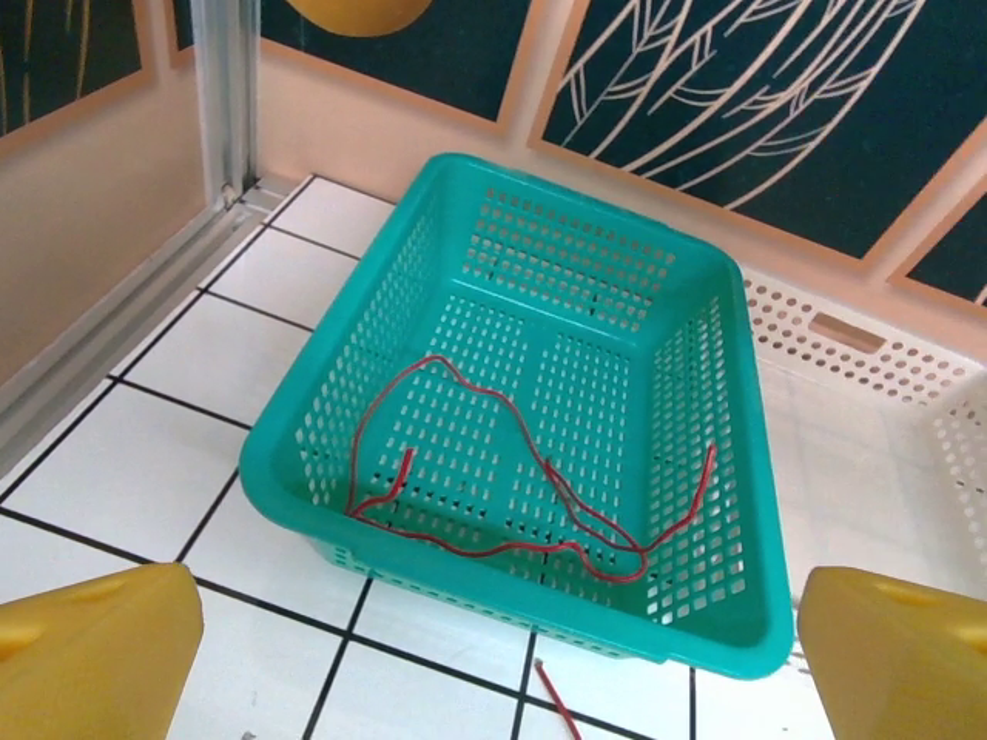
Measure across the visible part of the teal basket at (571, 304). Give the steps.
Physical size ≈ 26.1 cm
Opposite edges: (317, 330), (772, 485)
Size in pixels = √((772 - 317)² + (485 - 330)²) = 481 px
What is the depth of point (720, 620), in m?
0.302
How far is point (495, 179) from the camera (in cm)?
48.9
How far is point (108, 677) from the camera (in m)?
0.074
